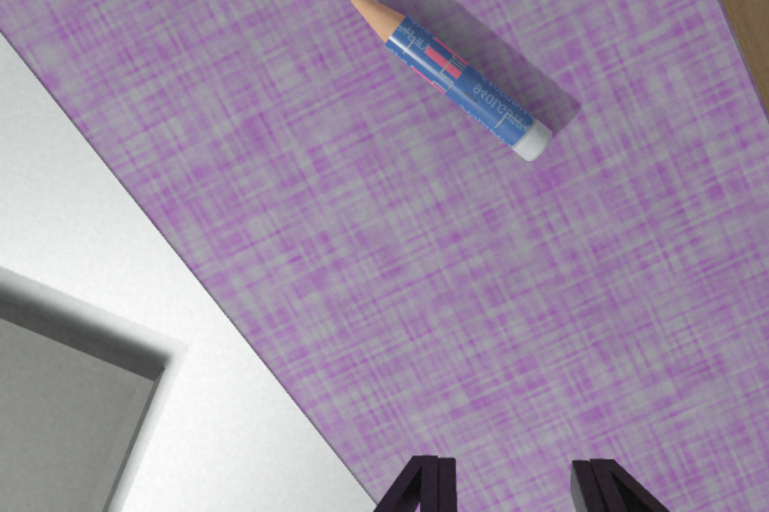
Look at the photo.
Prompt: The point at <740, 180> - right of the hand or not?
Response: yes

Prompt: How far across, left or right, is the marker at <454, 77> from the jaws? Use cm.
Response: left by 0.5 cm

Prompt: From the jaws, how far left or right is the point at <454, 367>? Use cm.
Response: left by 0.4 cm

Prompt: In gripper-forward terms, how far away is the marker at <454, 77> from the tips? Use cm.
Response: 19.3 cm

